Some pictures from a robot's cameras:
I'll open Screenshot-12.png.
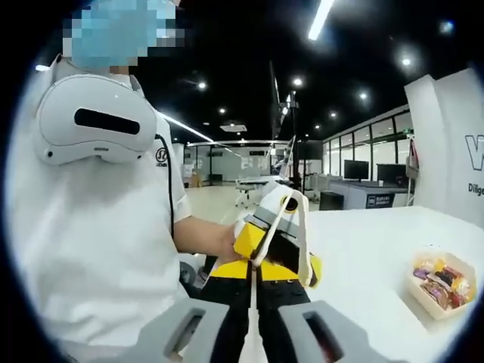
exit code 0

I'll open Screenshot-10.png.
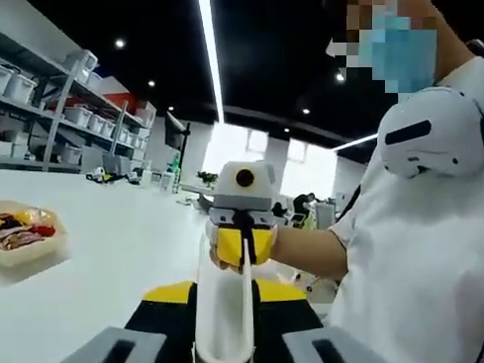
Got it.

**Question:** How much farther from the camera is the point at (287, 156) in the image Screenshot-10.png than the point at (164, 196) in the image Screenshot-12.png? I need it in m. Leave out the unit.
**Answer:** 5.41

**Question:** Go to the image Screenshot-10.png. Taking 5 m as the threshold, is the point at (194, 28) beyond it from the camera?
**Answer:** no

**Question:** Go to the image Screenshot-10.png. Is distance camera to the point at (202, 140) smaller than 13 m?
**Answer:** yes

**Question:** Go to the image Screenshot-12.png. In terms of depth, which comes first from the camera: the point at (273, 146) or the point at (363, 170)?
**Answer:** point at (363, 170)

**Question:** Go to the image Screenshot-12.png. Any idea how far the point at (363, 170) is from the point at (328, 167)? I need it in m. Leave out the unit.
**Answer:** 2.71

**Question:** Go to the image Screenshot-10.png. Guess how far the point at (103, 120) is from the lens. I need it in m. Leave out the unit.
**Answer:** 2.62

